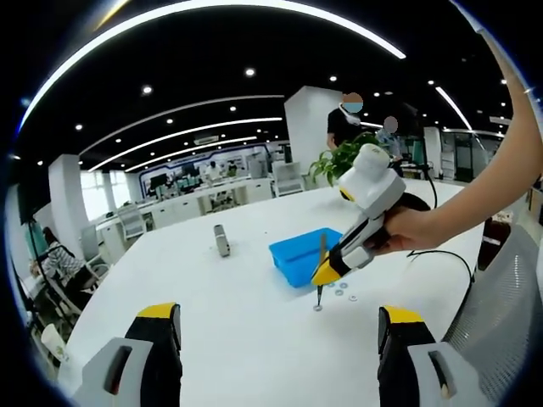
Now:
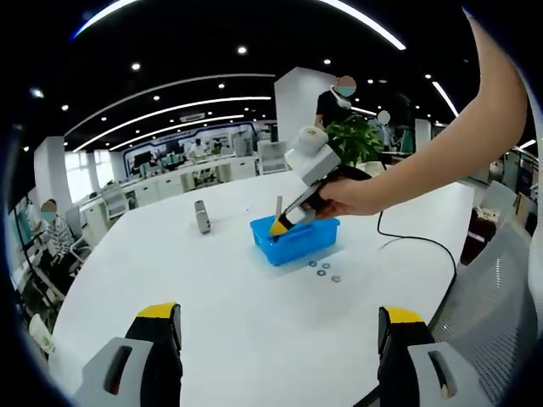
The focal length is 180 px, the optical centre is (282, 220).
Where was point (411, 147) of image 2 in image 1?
[423, 158]
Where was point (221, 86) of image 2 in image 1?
[233, 108]
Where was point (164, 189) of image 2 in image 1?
[181, 211]
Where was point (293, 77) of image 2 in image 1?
[301, 96]
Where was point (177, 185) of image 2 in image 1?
[194, 207]
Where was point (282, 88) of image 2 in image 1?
[292, 108]
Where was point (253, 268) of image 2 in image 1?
[272, 290]
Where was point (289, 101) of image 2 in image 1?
[300, 120]
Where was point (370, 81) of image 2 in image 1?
[376, 94]
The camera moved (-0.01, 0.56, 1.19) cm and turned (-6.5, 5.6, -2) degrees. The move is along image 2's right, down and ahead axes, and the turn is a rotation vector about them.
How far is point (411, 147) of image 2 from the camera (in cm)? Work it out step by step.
In image 1: (423, 158)
Lens distortion: too large to triangulate
Depth: about 129.6 cm
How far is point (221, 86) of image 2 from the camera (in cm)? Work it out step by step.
In image 1: (233, 108)
Lens distortion: too large to triangulate
Depth: about 294.6 cm
